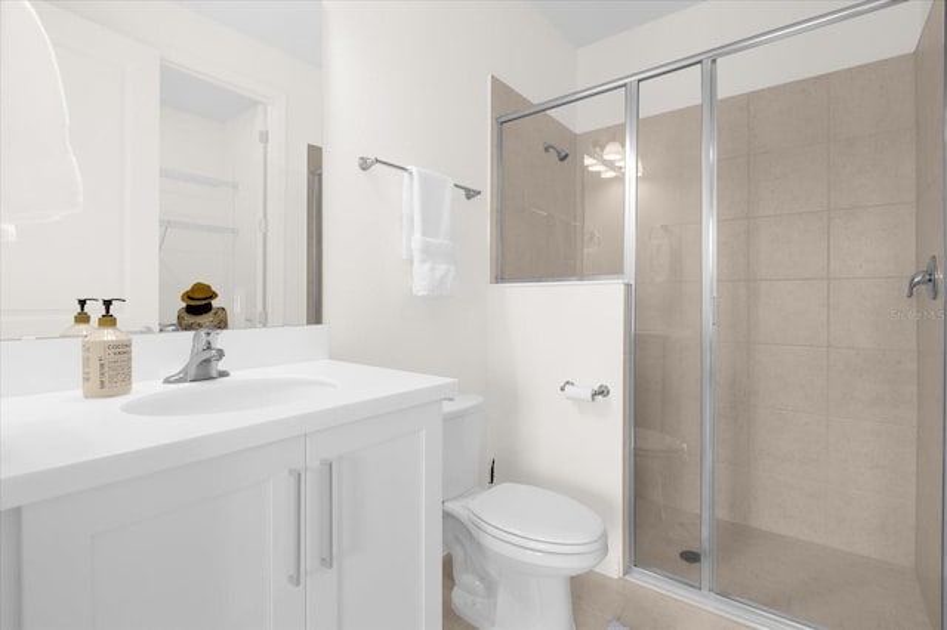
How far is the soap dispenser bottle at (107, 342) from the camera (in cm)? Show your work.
Endpoints: (107, 298), (106, 398)
True size ~ 19.4 cm
Apparent size = sqrt((107 - 106)**2 + (398 - 298)**2) = 100 px
Focal length ~ 470 px
Depth = focal length * true size / apparent size = 470 * 19.4 / 100 = 91.2 cm
